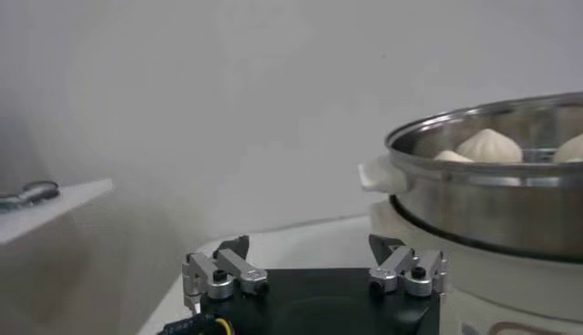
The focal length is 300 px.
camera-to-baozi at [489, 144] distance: 0.36 m
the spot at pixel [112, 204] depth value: 0.70 m
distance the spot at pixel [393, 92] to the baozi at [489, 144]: 0.25 m
